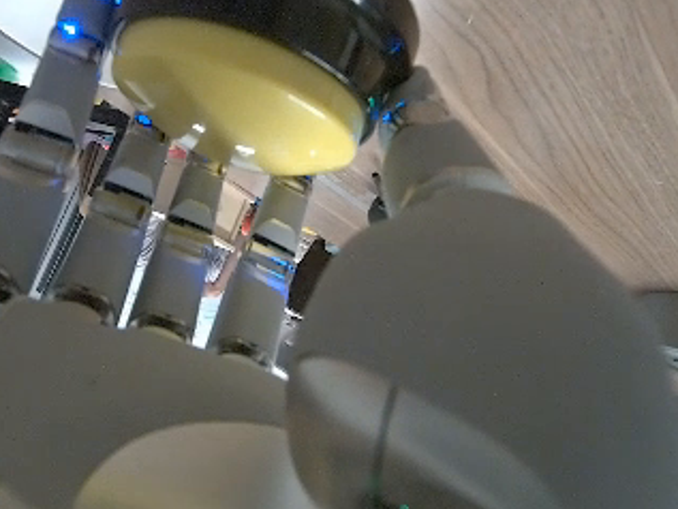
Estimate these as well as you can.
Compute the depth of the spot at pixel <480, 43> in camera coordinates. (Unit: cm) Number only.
26.7

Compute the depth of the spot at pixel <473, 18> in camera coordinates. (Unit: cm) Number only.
25.0

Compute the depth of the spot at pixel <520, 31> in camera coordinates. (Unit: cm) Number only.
24.9

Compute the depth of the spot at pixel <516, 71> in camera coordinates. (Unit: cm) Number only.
28.0

